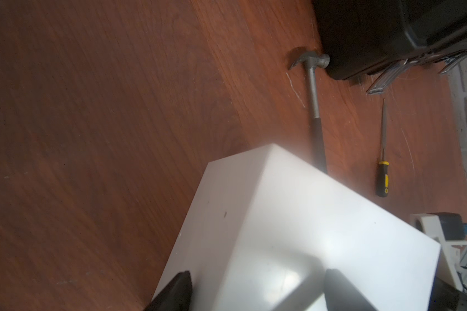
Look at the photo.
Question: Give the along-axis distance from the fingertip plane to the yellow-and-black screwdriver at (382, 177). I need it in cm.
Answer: 22.9cm

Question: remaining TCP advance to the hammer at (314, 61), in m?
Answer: 0.231m

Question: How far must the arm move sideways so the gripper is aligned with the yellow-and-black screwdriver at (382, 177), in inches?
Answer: right: 8.7in

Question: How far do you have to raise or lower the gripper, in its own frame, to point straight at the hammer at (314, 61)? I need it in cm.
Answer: up: 9.6cm

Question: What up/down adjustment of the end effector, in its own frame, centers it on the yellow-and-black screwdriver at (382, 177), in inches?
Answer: down: 2.9in

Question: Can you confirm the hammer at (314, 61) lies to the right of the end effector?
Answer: yes

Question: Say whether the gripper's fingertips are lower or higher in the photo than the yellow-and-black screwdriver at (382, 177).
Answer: lower

